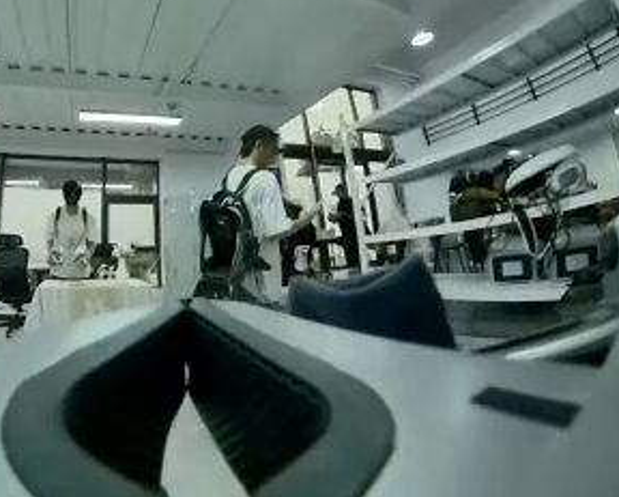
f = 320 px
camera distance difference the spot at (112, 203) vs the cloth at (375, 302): 14 ft.
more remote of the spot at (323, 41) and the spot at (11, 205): The spot at (11, 205).
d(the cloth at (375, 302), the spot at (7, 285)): 15 ft.
